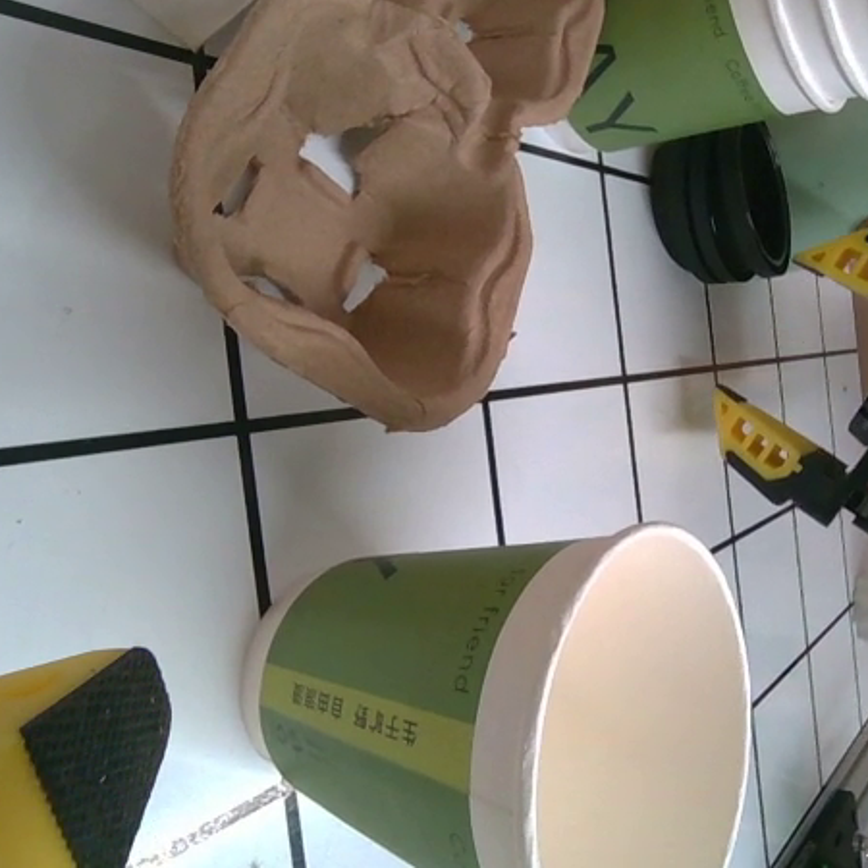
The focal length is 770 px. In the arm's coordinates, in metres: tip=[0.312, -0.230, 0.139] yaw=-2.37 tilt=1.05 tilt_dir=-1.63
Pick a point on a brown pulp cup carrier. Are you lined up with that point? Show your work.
Brown pulp cup carrier: at (336, 53)
Where the gripper would land if it went straight down: (84, 614)
Gap right in the image: about 0.037 m
Gap up in the image: about 0.145 m
Image right, in the arm's axes = (cos(yaw), sin(yaw)) = (cos(-2.37), sin(-2.37)) = (-0.717, -0.697)
Image up, in the arm's axes = (-sin(yaw), cos(yaw)) = (0.697, -0.717)
Move = gap right * image right + gap up * image up = 0.037 * (-0.717, -0.697) + 0.145 * (0.697, -0.717) = (0.075, -0.130) m
Target = tip + move = (0.312, -0.230) + (0.075, -0.130) = (0.387, -0.360) m
Distance to move = sqrt(0.075^2 + (-0.130)^2) = 0.150 m
Lined up (within 0.02 m)? 0.150 >= 0.02, so no
